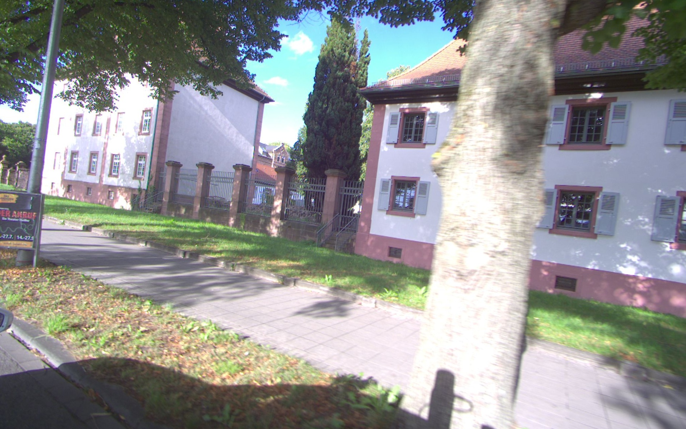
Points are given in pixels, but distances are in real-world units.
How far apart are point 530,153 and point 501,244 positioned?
19.1 inches

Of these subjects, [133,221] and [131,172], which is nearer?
[133,221]

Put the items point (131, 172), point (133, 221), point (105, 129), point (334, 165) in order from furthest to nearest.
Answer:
1. point (105, 129)
2. point (131, 172)
3. point (334, 165)
4. point (133, 221)

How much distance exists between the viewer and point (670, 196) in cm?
1084

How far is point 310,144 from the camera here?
18199 mm

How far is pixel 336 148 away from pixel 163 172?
15.3m

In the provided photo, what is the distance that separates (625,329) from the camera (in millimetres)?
6092

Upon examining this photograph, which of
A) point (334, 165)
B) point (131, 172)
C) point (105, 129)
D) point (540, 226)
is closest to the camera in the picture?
point (540, 226)

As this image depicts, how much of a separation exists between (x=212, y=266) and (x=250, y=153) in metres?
26.4

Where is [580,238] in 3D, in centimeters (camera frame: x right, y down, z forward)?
(805, 47, 1205)

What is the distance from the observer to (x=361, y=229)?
16439 mm

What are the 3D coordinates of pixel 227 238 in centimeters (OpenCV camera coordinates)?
(-434, 53, 1304)

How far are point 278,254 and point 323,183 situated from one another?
29.0 ft

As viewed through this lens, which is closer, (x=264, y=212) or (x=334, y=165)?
(x=334, y=165)

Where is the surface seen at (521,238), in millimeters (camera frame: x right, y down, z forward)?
(905, 71, 1800)

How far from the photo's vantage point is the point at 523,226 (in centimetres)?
180

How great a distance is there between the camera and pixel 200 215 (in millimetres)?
22522

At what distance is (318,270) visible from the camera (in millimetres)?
8269

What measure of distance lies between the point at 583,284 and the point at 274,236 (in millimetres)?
12869

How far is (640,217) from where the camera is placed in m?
11.2

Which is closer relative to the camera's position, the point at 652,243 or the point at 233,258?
the point at 233,258

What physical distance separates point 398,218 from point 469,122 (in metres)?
13.7

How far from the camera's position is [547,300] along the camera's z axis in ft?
27.8
